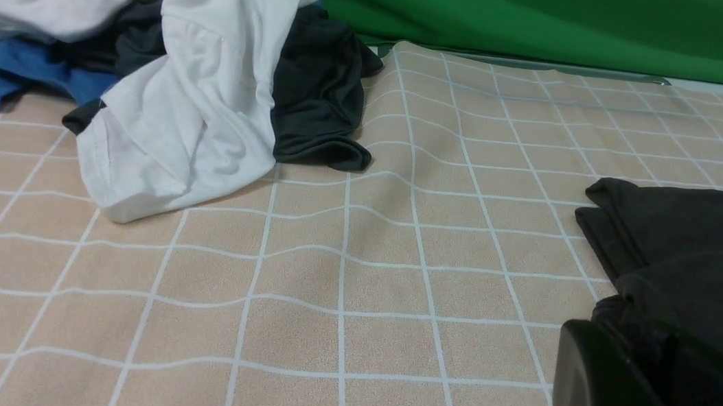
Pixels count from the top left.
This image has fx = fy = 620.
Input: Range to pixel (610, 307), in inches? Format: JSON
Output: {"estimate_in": 13.6}
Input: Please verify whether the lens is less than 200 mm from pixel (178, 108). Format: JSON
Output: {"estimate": false}
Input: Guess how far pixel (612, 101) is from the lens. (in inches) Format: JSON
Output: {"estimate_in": 23.6}
